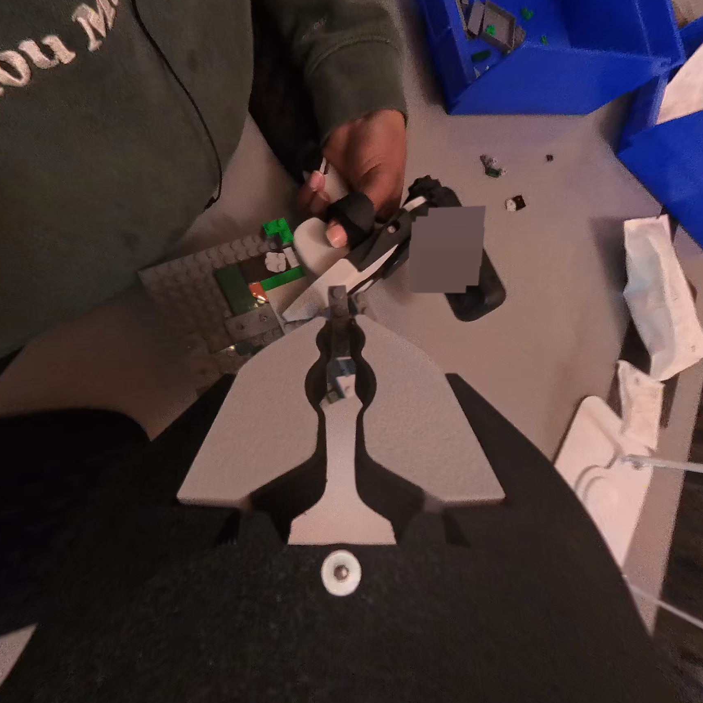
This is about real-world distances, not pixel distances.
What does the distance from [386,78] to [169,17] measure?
0.503 ft

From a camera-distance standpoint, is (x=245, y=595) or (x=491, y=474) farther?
(x=491, y=474)

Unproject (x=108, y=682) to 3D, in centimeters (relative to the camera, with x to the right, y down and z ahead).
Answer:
(-2.9, 4.0, 4.0)

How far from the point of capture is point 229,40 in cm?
20.5

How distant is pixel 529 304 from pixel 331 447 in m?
0.296

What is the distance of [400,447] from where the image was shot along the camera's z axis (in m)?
0.075

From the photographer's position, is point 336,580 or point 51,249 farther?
point 51,249

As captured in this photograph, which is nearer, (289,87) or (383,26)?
(383,26)

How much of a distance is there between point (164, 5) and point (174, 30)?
1.1cm

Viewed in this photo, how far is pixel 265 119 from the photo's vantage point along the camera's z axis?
0.928ft

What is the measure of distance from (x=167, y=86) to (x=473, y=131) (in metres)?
0.352

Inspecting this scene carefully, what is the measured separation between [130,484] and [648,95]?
742 millimetres

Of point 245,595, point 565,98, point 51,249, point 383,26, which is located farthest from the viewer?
point 565,98

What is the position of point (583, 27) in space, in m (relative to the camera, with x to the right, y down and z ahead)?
(0.321, -0.449, 0.458)

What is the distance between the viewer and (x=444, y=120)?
14.82 inches

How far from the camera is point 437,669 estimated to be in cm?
4.2

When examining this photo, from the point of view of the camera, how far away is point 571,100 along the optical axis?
41.8cm

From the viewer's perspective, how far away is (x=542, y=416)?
0.403m

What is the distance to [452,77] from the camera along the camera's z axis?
0.350 meters

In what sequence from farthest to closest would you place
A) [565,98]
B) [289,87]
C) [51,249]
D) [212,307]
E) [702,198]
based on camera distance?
1. [702,198]
2. [565,98]
3. [289,87]
4. [212,307]
5. [51,249]

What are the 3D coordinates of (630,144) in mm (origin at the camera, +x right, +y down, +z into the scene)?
(398, -297, 480)

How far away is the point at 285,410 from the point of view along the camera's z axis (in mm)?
83

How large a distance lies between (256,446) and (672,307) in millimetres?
557
